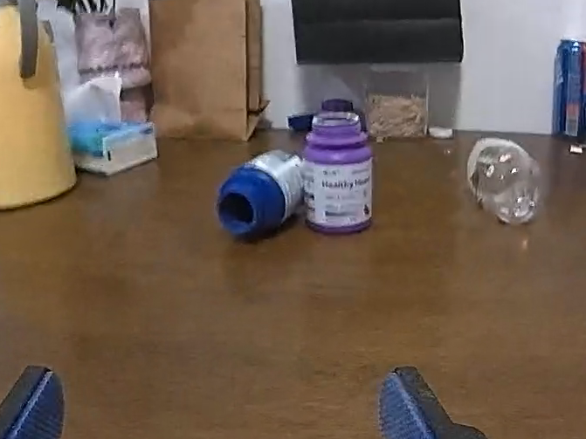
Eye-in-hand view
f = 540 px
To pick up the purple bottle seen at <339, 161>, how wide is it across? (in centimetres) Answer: 6.0
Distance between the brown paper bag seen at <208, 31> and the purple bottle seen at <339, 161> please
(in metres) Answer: 0.499
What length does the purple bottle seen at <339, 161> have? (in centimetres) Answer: 10.9
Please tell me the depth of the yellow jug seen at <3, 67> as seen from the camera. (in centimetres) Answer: 57.4
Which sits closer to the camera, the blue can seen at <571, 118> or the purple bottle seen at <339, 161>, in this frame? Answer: purple bottle
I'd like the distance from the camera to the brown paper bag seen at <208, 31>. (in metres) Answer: 0.851
